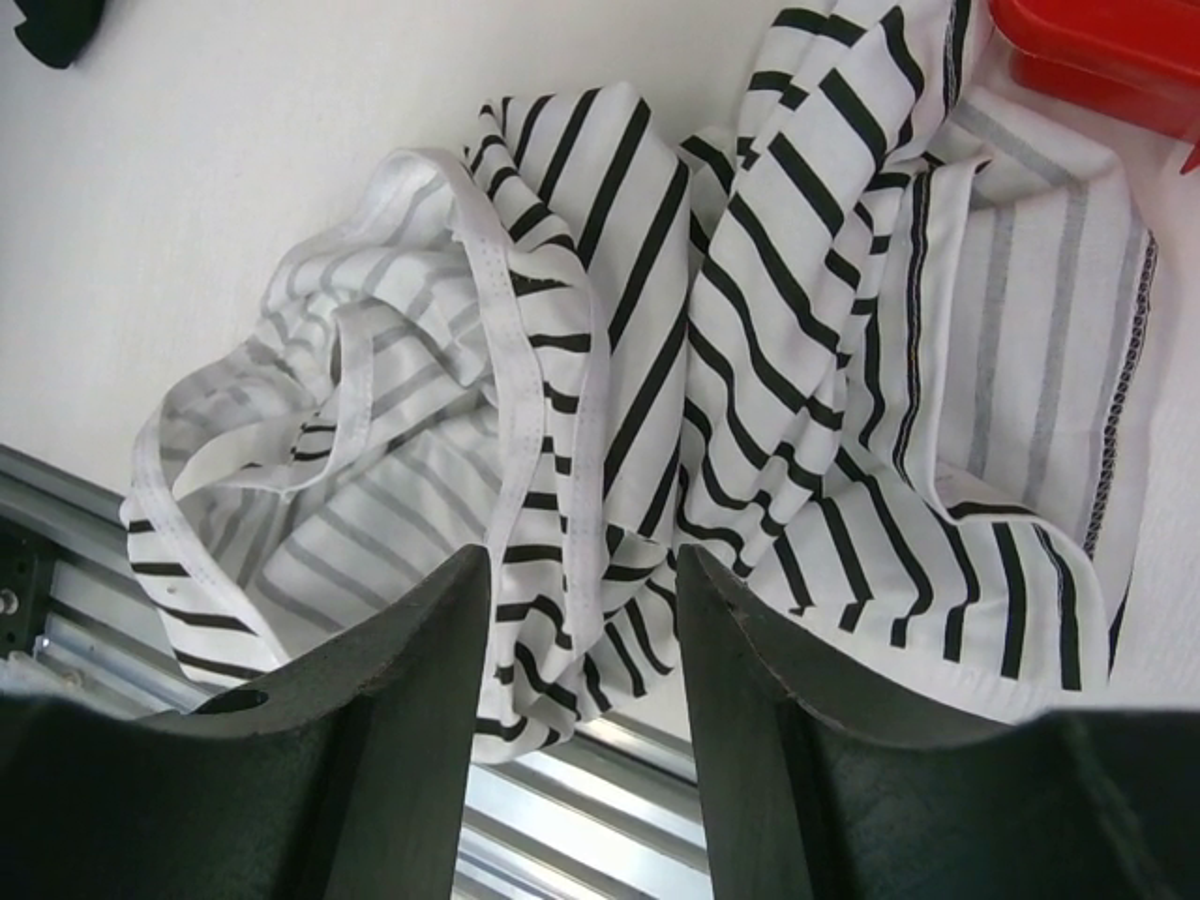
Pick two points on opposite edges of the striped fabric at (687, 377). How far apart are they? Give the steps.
Physical span ≈ 34.1 cm
Edges: (150, 420), (1141, 342)
Apparent span = √((1141 − 150)² + (420 − 342)²) = 994 px
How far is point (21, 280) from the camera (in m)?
0.374
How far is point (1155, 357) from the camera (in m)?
0.228
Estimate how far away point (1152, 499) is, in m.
0.232
